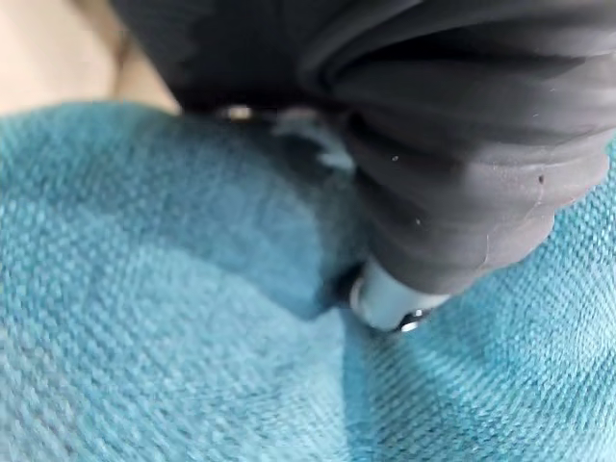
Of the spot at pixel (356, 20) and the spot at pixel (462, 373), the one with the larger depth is the spot at pixel (462, 373).
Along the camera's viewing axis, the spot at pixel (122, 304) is 7.0 cm out.
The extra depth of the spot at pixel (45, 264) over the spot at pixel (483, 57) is 2.2 cm.
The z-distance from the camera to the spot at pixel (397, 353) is 9.6 cm.
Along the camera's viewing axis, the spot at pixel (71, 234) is 7.0 cm out.
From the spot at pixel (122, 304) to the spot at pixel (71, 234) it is 2.0 cm.
